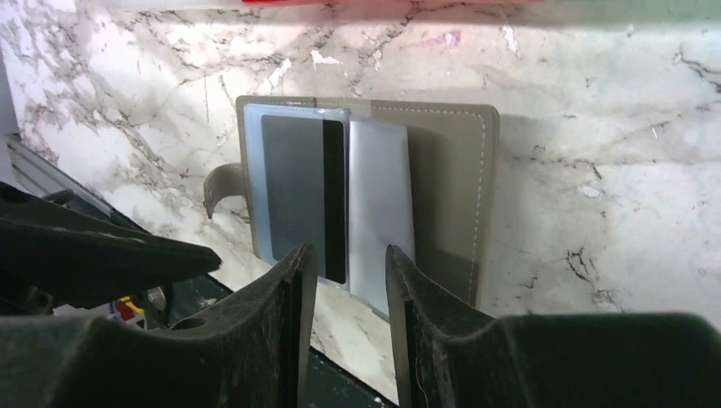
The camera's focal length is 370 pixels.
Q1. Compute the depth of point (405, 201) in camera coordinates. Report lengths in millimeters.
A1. 148 mm

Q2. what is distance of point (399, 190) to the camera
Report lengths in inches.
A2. 5.8 in

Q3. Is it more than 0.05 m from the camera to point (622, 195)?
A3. Yes

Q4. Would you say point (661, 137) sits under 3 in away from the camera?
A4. No

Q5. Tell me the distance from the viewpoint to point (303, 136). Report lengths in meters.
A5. 0.179 m

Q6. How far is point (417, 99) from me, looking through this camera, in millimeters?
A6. 157 mm

